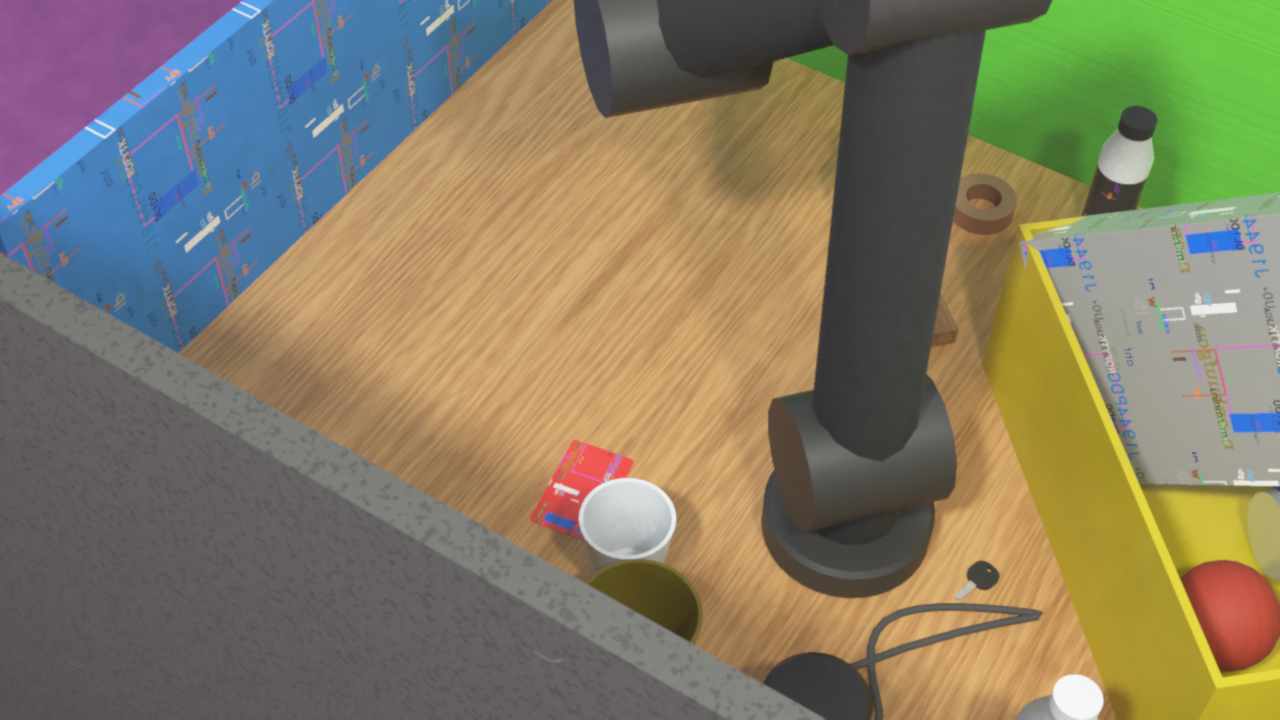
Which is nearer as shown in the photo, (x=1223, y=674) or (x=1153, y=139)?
(x=1223, y=674)

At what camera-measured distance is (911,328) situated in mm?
1105

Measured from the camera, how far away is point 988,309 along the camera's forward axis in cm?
147.4

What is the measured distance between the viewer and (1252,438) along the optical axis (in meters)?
1.22

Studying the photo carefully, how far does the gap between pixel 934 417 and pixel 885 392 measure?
0.08 meters

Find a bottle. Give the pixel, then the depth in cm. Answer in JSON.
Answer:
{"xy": [1123, 164], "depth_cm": 144.3}

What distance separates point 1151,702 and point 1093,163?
73.1 cm

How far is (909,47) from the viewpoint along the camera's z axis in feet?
3.08

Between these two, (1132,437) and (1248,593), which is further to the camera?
(1132,437)

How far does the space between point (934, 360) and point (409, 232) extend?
18.75 inches

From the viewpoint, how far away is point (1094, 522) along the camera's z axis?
4.017 ft

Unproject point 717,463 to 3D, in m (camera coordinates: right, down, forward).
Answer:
(0.062, 0.083, 1.367)

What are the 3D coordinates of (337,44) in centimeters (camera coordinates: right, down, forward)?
(-25.5, -26.6, 143.6)

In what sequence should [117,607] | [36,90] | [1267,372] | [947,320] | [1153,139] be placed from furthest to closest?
[36,90] → [1153,139] → [947,320] → [1267,372] → [117,607]

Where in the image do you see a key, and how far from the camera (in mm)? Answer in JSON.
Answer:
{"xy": [979, 578], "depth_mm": 1299}

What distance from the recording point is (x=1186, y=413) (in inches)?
49.12

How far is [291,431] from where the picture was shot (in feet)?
2.35

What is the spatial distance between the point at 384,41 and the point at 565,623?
3.085 ft

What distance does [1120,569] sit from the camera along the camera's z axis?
118.7 centimetres
